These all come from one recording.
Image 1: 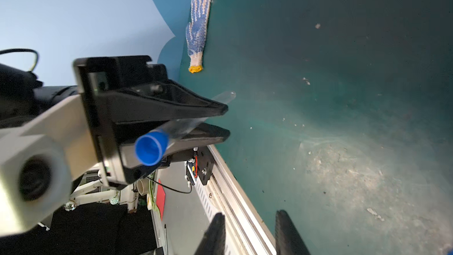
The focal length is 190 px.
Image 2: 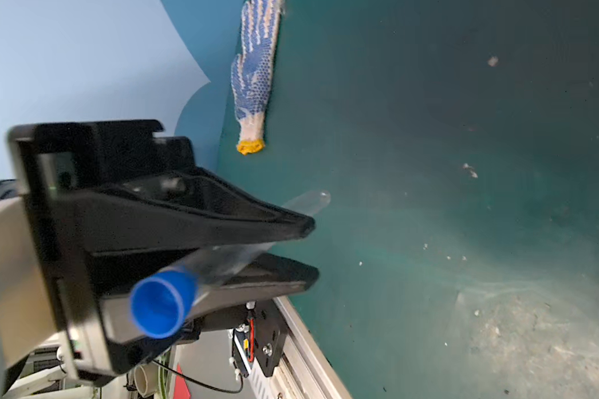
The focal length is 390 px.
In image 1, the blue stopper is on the left.
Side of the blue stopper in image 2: left.
